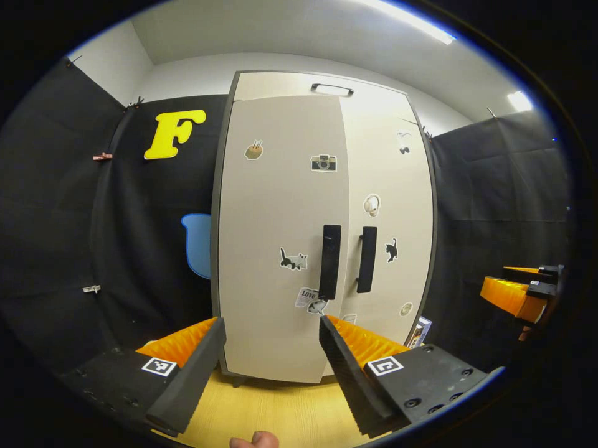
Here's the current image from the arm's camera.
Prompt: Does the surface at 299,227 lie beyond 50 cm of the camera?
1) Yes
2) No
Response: 2

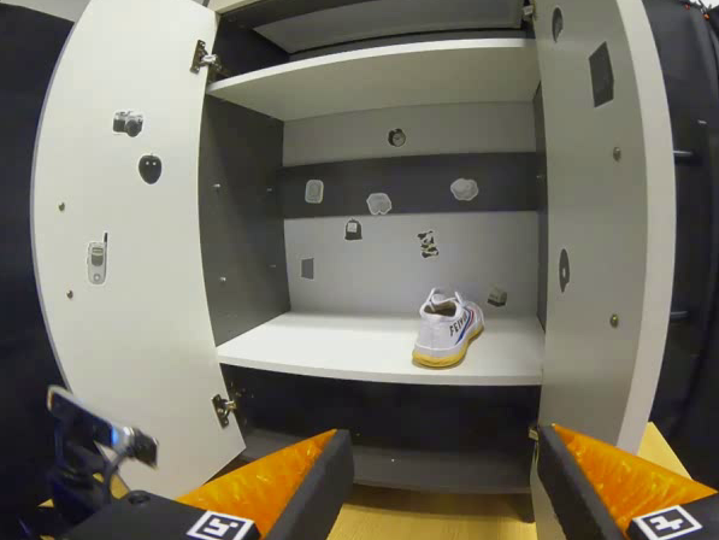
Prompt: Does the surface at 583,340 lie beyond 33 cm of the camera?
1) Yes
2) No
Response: 2

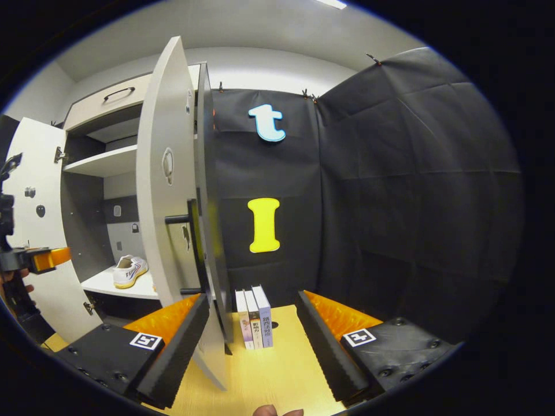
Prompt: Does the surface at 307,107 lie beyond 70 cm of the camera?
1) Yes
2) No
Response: 1

